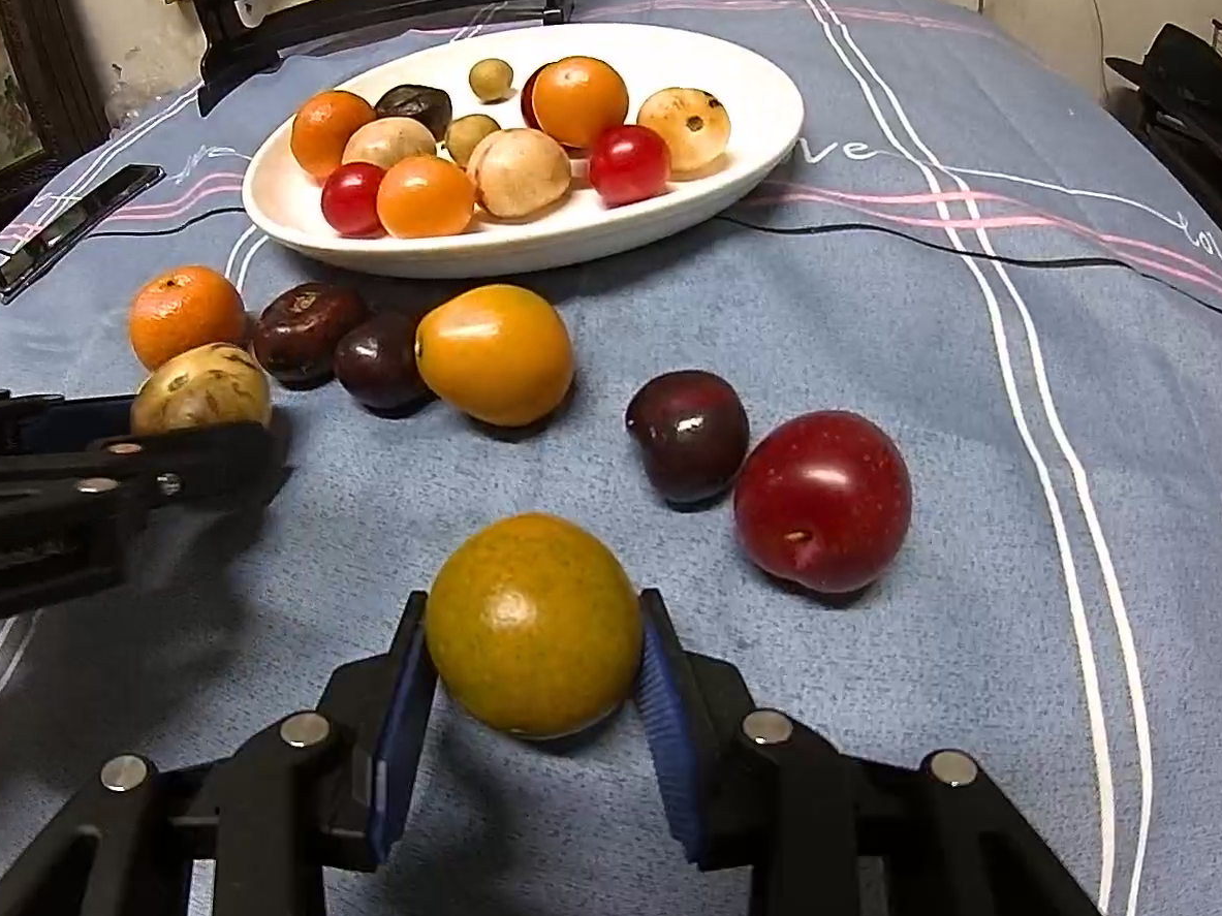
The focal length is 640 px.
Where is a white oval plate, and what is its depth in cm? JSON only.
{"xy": [653, 56], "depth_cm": 30.5}
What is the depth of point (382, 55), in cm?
45.2
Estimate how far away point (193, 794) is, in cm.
6.5
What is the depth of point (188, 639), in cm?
14.5
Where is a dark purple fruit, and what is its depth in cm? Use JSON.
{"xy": [688, 423], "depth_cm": 14.1}
